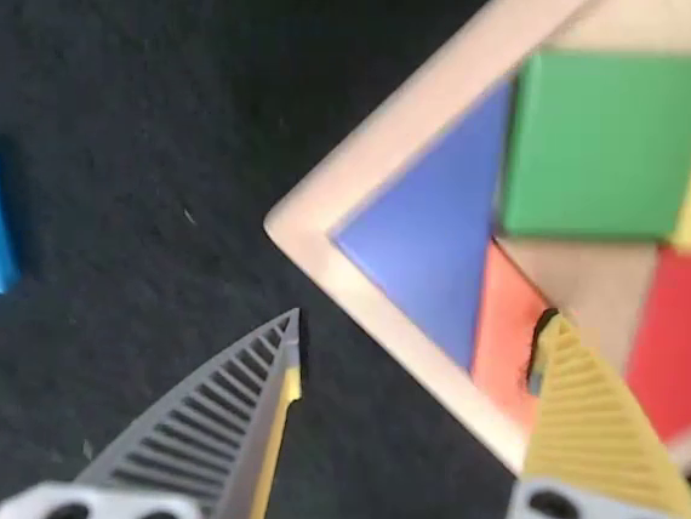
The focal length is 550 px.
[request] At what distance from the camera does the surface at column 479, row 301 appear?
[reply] roughly 12.7 cm
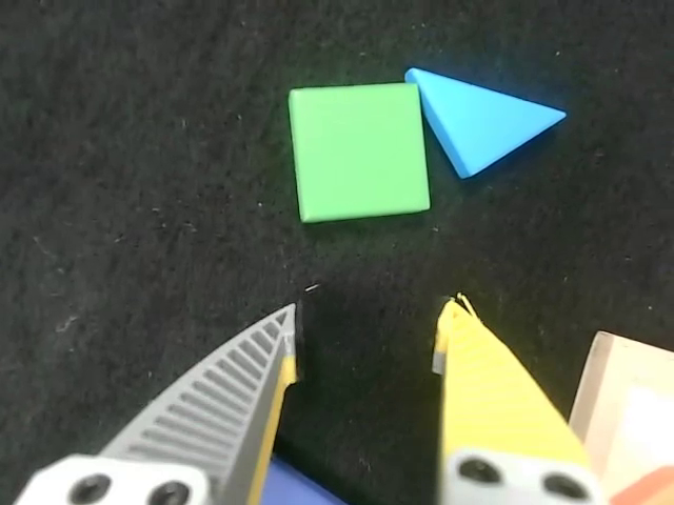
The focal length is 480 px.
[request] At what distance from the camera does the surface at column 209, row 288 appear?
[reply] roughly 13.7 cm
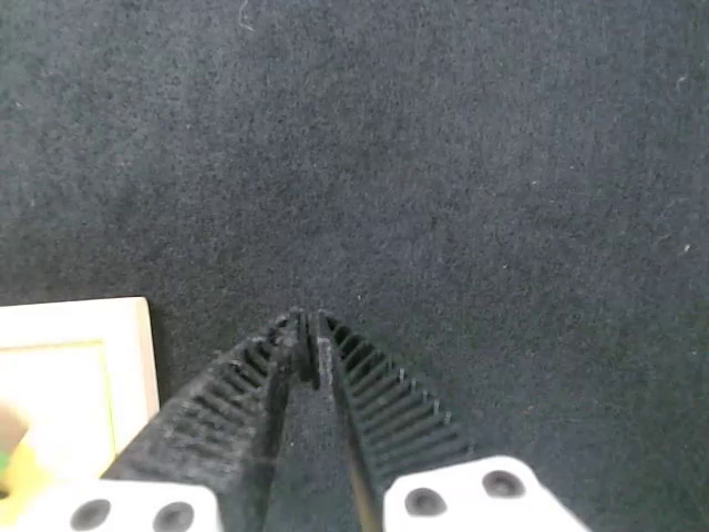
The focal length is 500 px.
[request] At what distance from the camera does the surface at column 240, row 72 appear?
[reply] roughly 14.3 cm
